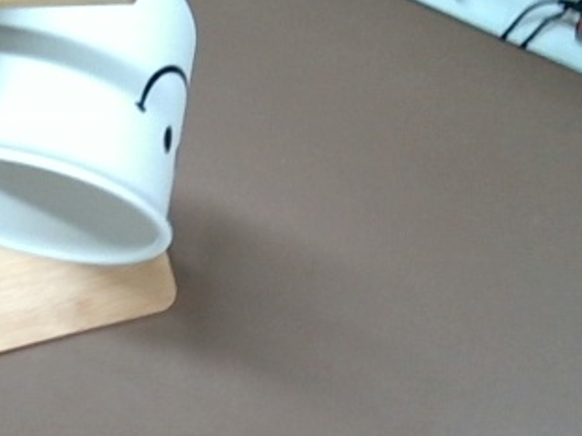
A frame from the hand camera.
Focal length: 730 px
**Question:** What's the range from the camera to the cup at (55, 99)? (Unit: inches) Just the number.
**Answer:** 8.4

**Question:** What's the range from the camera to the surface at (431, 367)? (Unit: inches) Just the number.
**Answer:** 20.0

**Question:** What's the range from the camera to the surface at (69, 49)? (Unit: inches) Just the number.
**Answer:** 8.6

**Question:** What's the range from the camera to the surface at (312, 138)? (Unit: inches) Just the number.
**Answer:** 21.0

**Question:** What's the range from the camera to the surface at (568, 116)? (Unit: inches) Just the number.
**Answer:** 22.2

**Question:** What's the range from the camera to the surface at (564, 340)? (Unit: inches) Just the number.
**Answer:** 20.7

